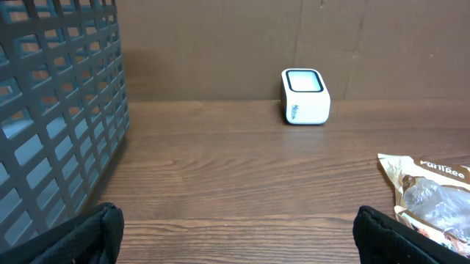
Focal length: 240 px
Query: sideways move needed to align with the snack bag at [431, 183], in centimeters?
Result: right by 24.4
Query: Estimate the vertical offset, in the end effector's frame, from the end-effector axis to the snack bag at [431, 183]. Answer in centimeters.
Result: down by 11.4
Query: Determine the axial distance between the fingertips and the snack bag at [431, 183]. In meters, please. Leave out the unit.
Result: 0.165
